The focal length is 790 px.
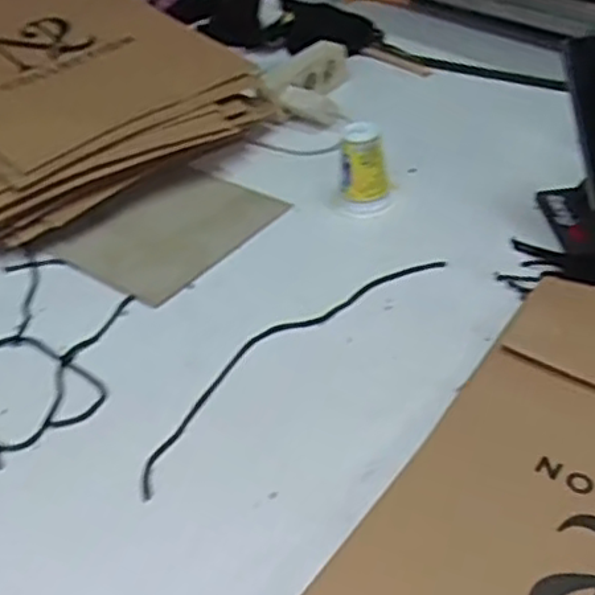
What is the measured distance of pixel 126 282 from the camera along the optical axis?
0.801m

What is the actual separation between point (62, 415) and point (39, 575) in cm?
14.3

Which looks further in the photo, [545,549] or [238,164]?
[238,164]

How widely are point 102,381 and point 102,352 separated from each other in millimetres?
34

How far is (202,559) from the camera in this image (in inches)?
21.58

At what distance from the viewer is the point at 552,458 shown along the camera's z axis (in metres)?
0.549

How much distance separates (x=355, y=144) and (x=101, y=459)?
15.33 inches

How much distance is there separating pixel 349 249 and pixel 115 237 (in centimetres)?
24.4

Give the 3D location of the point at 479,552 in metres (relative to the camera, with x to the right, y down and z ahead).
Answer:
(0.116, 0.162, 0.505)

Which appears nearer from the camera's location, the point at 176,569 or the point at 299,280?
the point at 176,569

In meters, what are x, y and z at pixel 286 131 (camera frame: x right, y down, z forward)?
(-0.014, -0.212, 1.005)

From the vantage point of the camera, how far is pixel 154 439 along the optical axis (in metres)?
0.635

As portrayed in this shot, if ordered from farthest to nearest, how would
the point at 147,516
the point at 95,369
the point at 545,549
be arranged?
the point at 95,369, the point at 147,516, the point at 545,549

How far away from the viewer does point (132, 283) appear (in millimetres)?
798

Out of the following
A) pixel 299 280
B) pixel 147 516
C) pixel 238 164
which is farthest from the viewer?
pixel 238 164

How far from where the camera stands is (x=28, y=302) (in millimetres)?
785

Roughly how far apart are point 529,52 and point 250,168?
0.480 metres

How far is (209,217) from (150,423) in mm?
295

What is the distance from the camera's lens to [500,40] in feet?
3.968

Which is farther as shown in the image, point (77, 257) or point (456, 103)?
point (456, 103)

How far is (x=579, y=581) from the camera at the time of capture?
48.0 cm

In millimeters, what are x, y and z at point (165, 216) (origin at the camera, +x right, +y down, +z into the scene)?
(-143, -89, 865)

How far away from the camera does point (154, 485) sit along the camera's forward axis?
0.600m
